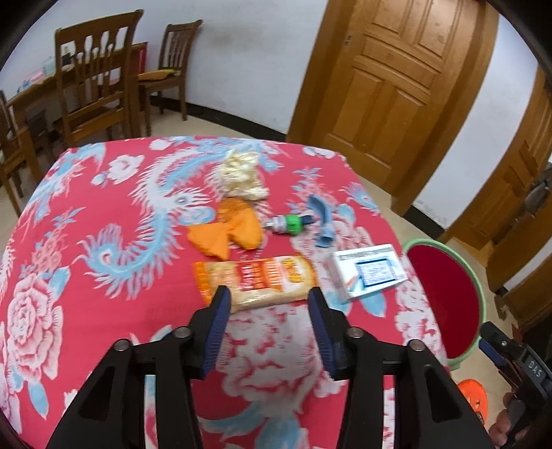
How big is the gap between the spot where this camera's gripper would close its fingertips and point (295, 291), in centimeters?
4.3

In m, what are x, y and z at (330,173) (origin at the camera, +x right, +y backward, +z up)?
(0.098, -0.335, 0.104)

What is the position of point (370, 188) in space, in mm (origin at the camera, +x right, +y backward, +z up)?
(722, -1415, 351)

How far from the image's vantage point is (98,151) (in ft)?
0.840

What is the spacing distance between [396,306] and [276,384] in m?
0.154

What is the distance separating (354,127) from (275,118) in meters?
0.570

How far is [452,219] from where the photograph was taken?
3.542 feet

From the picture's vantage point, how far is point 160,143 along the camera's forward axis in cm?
29.5

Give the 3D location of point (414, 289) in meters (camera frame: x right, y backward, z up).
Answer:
(0.180, -0.219, -0.067)

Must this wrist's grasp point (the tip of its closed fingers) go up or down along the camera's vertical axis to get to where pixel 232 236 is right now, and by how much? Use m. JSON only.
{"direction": "up", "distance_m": 0.035}

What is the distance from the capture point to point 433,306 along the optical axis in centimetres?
37.8

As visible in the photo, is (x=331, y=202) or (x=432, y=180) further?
(x=432, y=180)

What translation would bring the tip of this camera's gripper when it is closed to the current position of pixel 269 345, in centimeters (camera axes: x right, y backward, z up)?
(-0.1, -2.2, -5.1)

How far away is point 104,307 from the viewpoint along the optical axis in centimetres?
13.3

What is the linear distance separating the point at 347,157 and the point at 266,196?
143.4cm

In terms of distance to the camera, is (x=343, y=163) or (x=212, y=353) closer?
(x=212, y=353)

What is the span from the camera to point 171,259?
0.180 meters

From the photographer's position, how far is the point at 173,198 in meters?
0.227

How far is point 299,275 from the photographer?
17.5cm

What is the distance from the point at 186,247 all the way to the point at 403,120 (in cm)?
151.4

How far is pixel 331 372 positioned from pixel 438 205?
5.017ft

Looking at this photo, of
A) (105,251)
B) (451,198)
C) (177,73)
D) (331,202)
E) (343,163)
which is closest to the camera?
(105,251)

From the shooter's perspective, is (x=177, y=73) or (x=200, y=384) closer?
(x=200, y=384)

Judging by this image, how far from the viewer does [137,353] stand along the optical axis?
0.211 feet

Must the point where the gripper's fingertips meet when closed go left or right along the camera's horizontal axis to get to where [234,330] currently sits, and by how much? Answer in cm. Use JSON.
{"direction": "left", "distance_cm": 2.9}

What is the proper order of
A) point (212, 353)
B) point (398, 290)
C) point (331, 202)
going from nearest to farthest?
point (212, 353) → point (398, 290) → point (331, 202)

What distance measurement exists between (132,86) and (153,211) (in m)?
1.195
